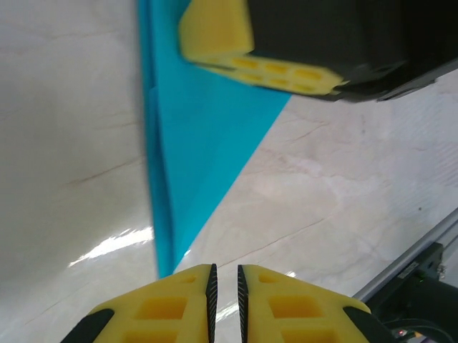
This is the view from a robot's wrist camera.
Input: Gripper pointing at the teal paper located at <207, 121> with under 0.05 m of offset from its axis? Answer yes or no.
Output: yes
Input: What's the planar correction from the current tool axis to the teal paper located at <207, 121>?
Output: left: 0.009 m, up: 0.036 m
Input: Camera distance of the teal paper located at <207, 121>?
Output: ~0.131 m
